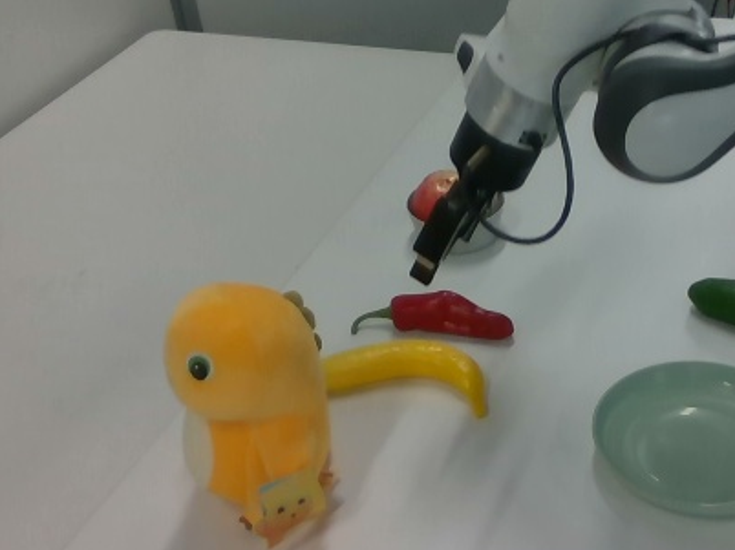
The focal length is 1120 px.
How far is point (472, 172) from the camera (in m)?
0.960
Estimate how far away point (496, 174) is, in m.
0.956
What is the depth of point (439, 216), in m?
0.959
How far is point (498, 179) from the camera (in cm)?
96.1
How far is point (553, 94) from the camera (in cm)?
89.5
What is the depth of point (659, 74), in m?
0.800
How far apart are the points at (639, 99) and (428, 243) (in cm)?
25.4
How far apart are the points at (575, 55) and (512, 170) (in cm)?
12.6
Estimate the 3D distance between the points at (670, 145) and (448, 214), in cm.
21.9
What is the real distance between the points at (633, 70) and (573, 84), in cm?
9.1
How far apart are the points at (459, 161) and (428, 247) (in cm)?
8.0
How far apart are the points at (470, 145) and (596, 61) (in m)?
0.129
